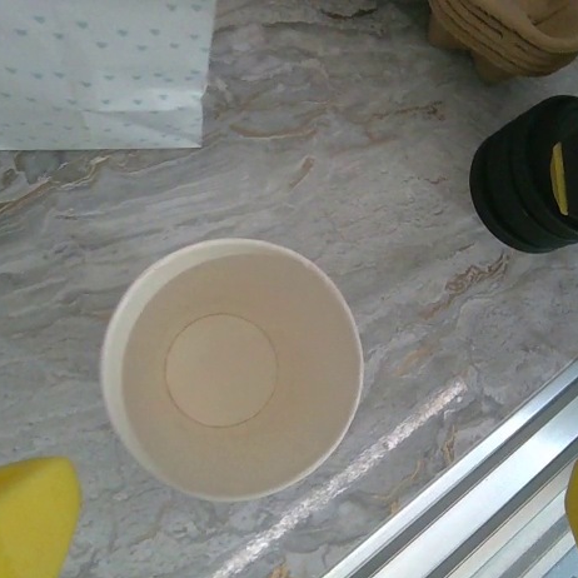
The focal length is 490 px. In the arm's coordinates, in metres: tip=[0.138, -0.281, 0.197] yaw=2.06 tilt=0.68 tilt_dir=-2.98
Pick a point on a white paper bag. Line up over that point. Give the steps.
White paper bag: pixel (40, 74)
Where the gripper would land: (259, 443)
Offset right in the picture ~ -0.091 m
Offset up in the picture ~ 0.145 m
Picture right, in the arm's axes = (cos(yaw), sin(yaw)) = (cos(2.06), sin(2.06)) = (-0.470, 0.883)
Picture up, in the arm's axes = (-sin(yaw), cos(yaw)) = (-0.883, -0.470)
Move = offset right * picture right + offset up * picture up = -0.091 * (-0.470, 0.883) + 0.145 * (-0.883, -0.470) = (-0.085, -0.149) m
Goal = tip + move = (0.138, -0.281) + (-0.085, -0.149) = (0.053, -0.430) m
Length of the move = sqrt((-0.085)**2 + (-0.149)**2) = 0.172 m
Lined up before the move (within 0.02 m)? 0.172 >= 0.02, so no
